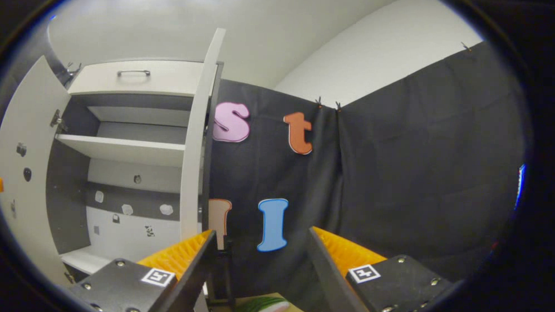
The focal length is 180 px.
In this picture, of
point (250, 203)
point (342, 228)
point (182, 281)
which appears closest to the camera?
point (182, 281)

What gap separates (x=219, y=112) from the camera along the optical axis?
0.766m

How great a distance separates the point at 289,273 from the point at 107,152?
945 mm

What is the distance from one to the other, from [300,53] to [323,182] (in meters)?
1.799

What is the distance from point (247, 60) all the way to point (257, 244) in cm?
216.6

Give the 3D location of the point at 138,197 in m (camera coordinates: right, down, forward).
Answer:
(-0.489, 0.172, 0.480)

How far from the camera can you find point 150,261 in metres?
0.069

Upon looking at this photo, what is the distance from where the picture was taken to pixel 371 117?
2.996ft

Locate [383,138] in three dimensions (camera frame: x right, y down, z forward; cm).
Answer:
(55.7, -10.1, 81.2)

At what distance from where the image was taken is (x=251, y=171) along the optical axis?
75.7 centimetres

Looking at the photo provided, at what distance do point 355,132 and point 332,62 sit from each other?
95.3 centimetres

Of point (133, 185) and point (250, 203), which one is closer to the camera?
point (133, 185)

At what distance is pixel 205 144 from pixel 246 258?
0.599 meters

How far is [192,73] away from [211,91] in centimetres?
10.2

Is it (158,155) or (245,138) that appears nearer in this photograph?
(158,155)

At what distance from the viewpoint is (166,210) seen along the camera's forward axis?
20.40 inches

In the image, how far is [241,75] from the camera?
7.139ft

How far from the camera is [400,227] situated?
1.929 ft

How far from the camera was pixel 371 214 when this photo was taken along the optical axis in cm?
73.3

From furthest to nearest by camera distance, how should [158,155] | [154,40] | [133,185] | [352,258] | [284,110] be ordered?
[154,40] > [284,110] > [133,185] > [158,155] > [352,258]

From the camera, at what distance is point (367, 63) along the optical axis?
41.35 inches

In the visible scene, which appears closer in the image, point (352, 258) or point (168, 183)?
point (352, 258)

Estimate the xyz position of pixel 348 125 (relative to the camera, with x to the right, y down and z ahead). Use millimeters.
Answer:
(446, -215, 1044)
